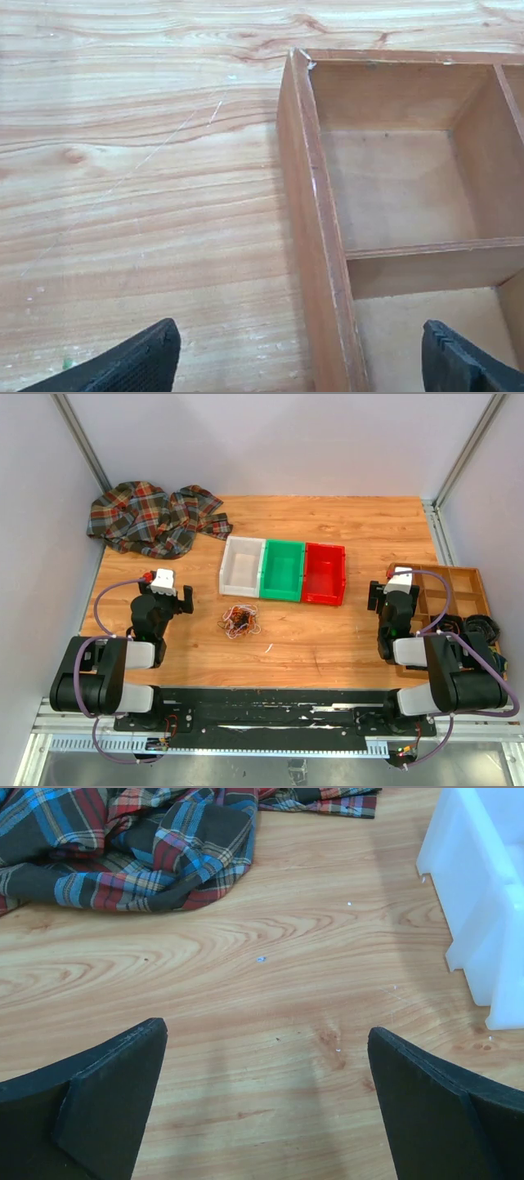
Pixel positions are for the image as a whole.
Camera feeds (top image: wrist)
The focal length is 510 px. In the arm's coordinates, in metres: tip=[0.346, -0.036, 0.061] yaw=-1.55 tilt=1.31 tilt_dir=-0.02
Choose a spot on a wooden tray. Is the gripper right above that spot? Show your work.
Wooden tray: at (327, 282)
Where the gripper would land: (282, 373)
Offset right in the image ≈ 0.008 m
Offset up in the image ≈ 0.020 m
Image right, in the arm's axes = (cos(yaw), sin(yaw)) = (cos(-1.55), sin(-1.55)) = (0.021, -1.000)
Image up, in the arm's axes = (-sin(yaw), cos(yaw)) = (1.000, 0.021)
Move = offset right * image right + offset up * image up = 0.008 * (0.021, -1.000) + 0.020 * (1.000, 0.021) = (0.020, -0.008) m
New position = tip + move = (0.346, -0.036) + (0.020, -0.008) = (0.366, -0.044) m
Distance to move = sqrt(0.020^2 + (-0.008)^2) = 0.022 m
Lined up (within 0.02 m)? 0.022 >= 0.02, so no
